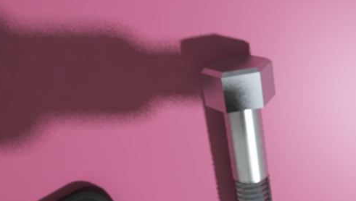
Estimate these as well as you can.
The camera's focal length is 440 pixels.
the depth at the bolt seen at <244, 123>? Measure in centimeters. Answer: 17.4 cm
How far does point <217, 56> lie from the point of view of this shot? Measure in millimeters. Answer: 186 mm
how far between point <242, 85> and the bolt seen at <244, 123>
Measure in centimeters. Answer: 1.8 cm
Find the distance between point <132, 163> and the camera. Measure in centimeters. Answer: 20.2 cm
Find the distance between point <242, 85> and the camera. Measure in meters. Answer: 0.164 m
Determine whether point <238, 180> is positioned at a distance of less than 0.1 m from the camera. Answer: No
